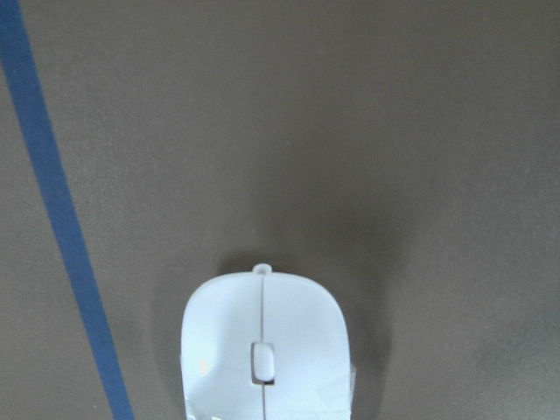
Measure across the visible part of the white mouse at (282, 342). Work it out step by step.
True span ≈ 5.5 cm
Edge pixels: (181, 342), (347, 342)
Span in pixels = 347 - 181 = 166 px
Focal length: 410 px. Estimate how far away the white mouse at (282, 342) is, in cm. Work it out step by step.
Depth = focal length × true span / span in pixels = 410 × 5.5 / 166 = 13.6 cm
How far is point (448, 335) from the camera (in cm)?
15.4
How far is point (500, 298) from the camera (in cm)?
14.4
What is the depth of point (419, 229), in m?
0.133
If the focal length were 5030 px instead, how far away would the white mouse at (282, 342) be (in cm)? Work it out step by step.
Depth = focal length × true span / span in pixels = 5030 × 5.5 / 166 = 166.7 cm
